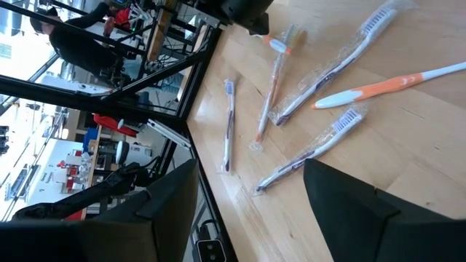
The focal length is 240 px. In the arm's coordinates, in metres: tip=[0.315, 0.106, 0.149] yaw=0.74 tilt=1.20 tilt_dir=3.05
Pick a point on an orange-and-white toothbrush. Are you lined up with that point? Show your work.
Orange-and-white toothbrush: pixel (398, 83)
Where the gripper would land, going straight down: (425, 193)
Gap right in the picture ≈ 0.007 m, after correcting for the viewing angle (in raw pixels, the point is left of the landing spot)
Gap up in the picture ≈ 0.097 m
Picture right, in the arm's axes = (cos(yaw), sin(yaw)) = (cos(0.74), sin(0.74)) = (0.738, 0.674)
Picture up, in the arm's axes = (-sin(yaw), cos(yaw)) = (-0.674, 0.738)
Move = gap right × picture right + gap up × picture up = 0.007 × (0.738, 0.674) + 0.097 × (-0.674, 0.738) = (-0.060, 0.076) m
Target = tip + move = (0.315, 0.106) + (-0.060, 0.076) = (0.255, 0.182) m
Distance to move = √((-0.060)² + 0.076²) = 0.097 m
Lined up (within 0.02 m)? 0.097 ≥ 0.02, so no
